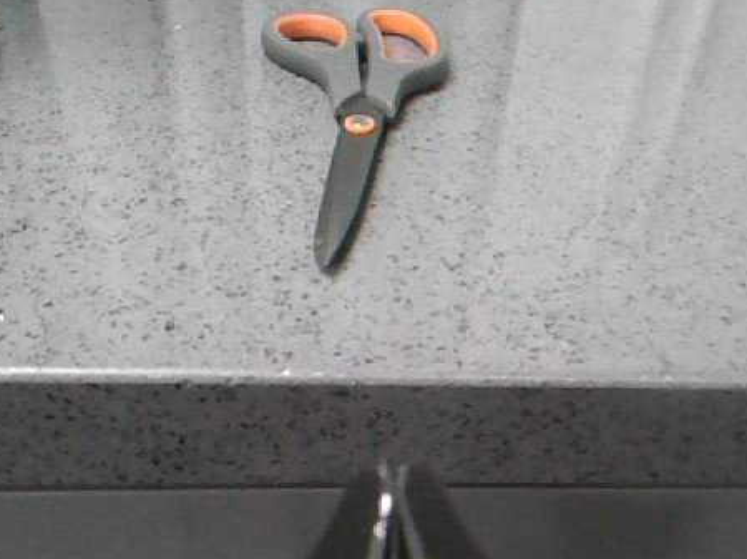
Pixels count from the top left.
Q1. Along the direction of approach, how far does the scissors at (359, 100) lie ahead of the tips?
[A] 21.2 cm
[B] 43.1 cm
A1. A

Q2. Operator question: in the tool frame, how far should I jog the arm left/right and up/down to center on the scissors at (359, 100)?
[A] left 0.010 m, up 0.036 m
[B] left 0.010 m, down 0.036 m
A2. A

